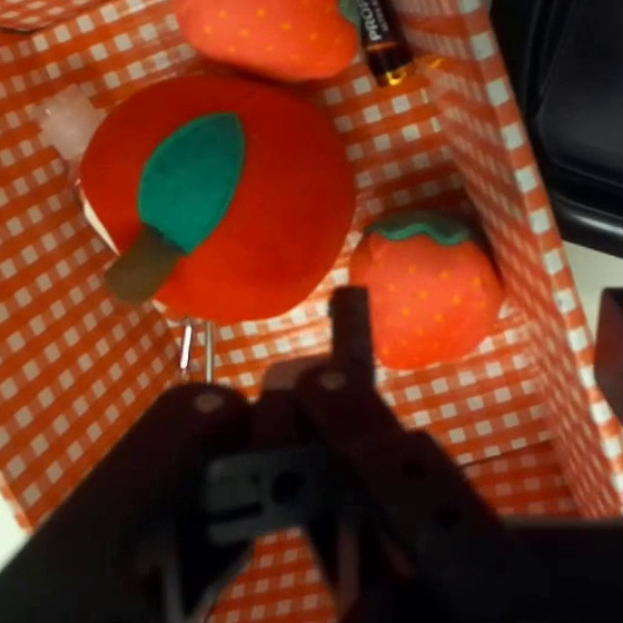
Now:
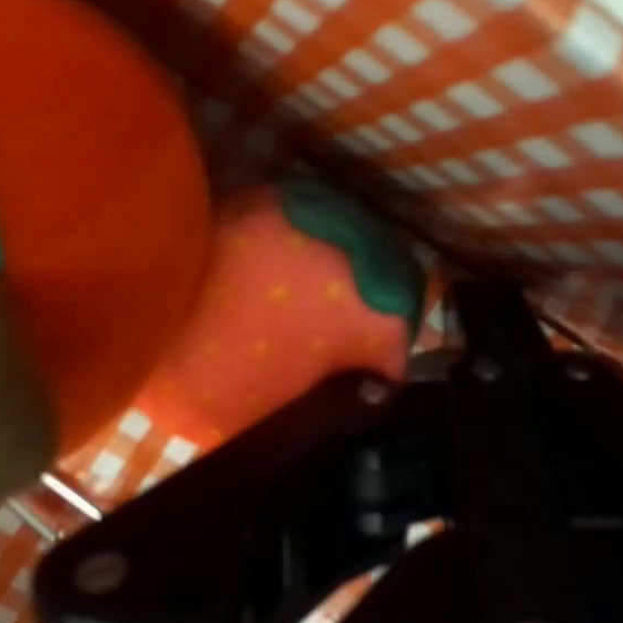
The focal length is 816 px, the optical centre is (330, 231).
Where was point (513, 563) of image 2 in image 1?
on the gripper
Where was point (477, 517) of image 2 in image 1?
on the gripper
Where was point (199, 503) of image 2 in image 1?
on the gripper
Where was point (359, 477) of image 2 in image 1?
on the gripper
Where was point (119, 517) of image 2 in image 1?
on the gripper
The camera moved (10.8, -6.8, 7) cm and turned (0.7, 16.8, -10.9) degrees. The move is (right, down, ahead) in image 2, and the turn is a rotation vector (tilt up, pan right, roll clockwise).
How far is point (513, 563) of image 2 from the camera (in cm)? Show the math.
In image 1: it moves with the camera, so can't triangulate
Depth by eye ≈ 7.9 cm
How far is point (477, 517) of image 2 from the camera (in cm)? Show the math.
In image 1: it moves with the camera, so can't triangulate
Depth by eye ≈ 8.8 cm
